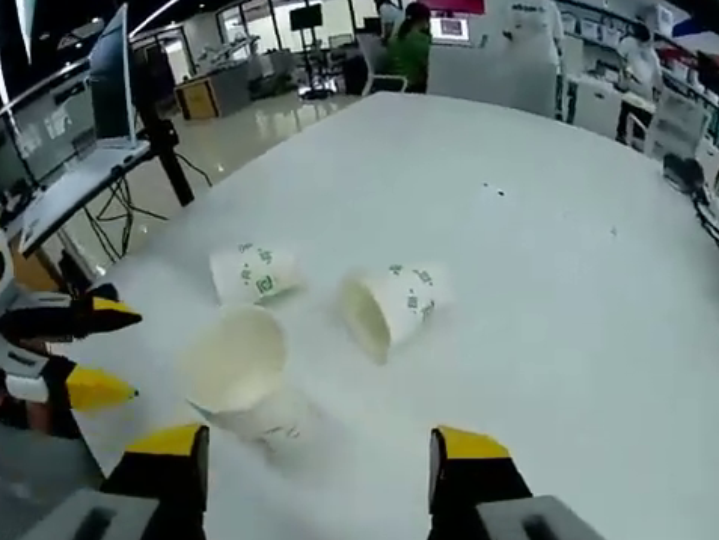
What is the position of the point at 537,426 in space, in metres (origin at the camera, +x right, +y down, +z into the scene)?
(0.155, 0.128, 0.214)

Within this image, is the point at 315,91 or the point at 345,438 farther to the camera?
the point at 315,91

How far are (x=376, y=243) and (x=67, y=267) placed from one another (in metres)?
2.017

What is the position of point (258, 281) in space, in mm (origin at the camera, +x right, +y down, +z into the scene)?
(-99, 11, 300)

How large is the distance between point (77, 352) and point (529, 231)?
64.1 centimetres

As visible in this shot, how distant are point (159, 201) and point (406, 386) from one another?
2457 millimetres

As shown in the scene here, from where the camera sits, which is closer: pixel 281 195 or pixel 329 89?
pixel 281 195

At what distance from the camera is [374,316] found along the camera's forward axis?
0.303 metres

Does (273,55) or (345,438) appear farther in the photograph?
(273,55)

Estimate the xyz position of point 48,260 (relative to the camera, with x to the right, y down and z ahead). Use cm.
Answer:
(-182.1, -7.0, 120.0)

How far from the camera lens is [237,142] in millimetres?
2693

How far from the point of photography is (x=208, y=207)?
515 millimetres

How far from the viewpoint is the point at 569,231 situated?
38.9 centimetres

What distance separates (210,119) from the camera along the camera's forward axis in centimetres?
374.7

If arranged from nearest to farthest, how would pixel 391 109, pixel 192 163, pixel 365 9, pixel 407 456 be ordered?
1. pixel 407 456
2. pixel 391 109
3. pixel 192 163
4. pixel 365 9

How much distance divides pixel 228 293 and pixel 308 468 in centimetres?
17.8

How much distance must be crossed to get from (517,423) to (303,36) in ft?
14.607

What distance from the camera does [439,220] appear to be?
0.421 metres

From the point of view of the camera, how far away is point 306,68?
357.7 centimetres

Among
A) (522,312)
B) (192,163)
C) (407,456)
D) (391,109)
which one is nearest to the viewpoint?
(407,456)

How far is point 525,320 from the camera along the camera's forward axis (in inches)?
11.55

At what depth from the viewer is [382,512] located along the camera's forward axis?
181mm

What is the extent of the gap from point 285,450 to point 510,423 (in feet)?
0.610
